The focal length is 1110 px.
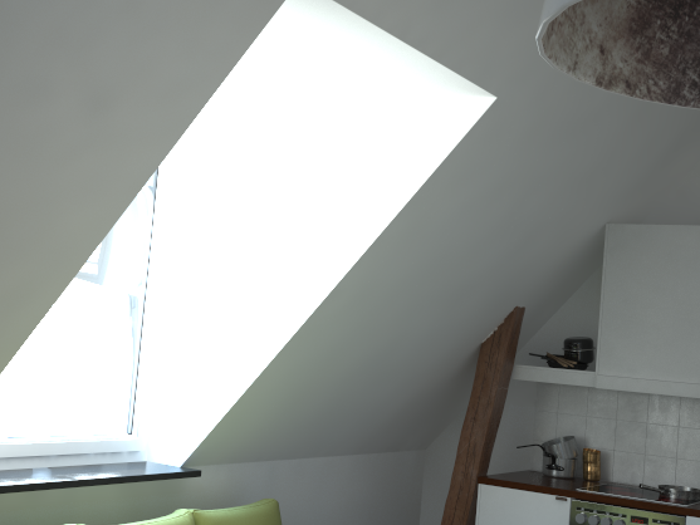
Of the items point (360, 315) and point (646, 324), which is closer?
point (360, 315)

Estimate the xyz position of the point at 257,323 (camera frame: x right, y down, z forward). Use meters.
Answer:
(-0.41, 0.27, 4.87)

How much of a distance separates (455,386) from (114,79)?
401 cm

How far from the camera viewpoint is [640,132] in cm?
559

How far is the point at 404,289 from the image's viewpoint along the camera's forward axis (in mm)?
5153

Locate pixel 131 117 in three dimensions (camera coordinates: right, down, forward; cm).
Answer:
(-62, -41, 314)

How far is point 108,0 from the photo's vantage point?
2780 millimetres

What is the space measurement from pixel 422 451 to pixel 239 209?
272cm

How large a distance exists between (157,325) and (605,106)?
2.28m

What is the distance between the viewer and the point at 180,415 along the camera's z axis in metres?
5.03

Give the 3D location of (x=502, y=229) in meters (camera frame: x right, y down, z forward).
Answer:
(0.73, -0.16, 5.37)

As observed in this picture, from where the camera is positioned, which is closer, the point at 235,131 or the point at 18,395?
the point at 235,131

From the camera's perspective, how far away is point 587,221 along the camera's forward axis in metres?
6.02

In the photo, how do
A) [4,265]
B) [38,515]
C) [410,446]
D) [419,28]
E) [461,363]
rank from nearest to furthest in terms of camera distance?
[4,265] < [419,28] < [38,515] < [461,363] < [410,446]

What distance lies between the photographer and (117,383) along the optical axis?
26668 millimetres

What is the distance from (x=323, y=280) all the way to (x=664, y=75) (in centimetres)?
316

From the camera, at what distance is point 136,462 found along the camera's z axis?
5.00 metres

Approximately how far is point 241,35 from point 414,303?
2.39m

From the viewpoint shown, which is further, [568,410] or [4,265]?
[568,410]

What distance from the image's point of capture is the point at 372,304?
16.6 ft

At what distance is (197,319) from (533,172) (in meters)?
1.67

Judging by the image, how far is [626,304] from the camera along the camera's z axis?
240 inches

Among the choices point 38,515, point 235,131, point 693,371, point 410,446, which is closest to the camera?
point 38,515
